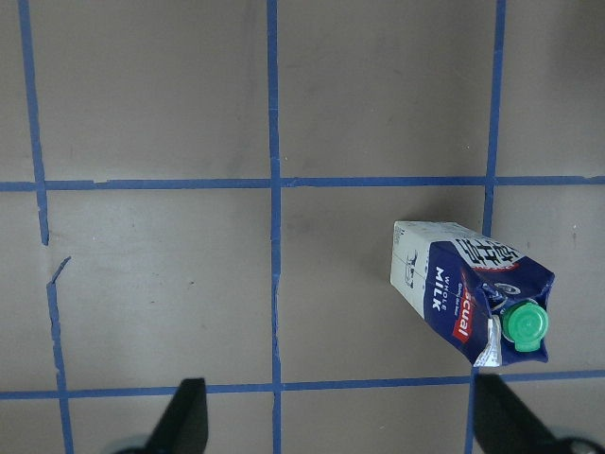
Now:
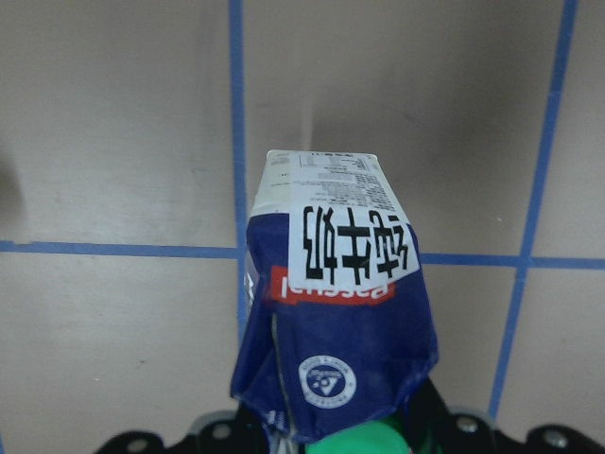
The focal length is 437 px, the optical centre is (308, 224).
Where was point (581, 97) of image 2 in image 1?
[517, 54]
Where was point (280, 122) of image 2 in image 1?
[303, 78]
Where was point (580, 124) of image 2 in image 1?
[519, 73]
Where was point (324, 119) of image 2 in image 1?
[335, 75]
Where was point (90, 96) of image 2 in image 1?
[163, 62]
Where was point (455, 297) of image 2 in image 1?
[441, 213]
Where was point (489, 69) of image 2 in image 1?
[450, 35]
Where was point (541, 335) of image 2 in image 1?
[510, 243]
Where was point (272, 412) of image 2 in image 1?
moved
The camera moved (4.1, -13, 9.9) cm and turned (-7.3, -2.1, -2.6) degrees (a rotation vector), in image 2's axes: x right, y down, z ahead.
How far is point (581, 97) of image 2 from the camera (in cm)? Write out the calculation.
Match in image 1: (517, 54)
Lens distortion: small
Corrected for the turn = (517, 54) rotated by (7.3, 2.1, 2.6) degrees = (560, -7)
Parallax in y = -7 - 97 = -104 px
Pixels from centre = -7 - 224 = -231 px
Depth = (focal length * move down - pixels from centre * move ahead) / parallax = (437 * (-13) - (-231) * 9.9) / (-104) = (-5681 - (-2286.9)) / (-104) = -3394.1 / (-104) = 32.6 cm
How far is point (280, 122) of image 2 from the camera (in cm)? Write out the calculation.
Match in image 1: (303, 78)
Lens distortion: small
Corrected for the turn = (303, 78) rotated by (7.3, 2.1, 2.6) degrees = (327, 13)
Parallax in y = 13 - 122 = -109 px
Pixels from centre = 13 - 224 = -211 px
Depth = (focal length * move down - pixels from centre * move ahead) / parallax = (437 * (-13) - (-211) * 9.9) / (-109) = (-5681 - (-2088.9)) / (-109) = -3592.1 / (-109) = 33.0 cm
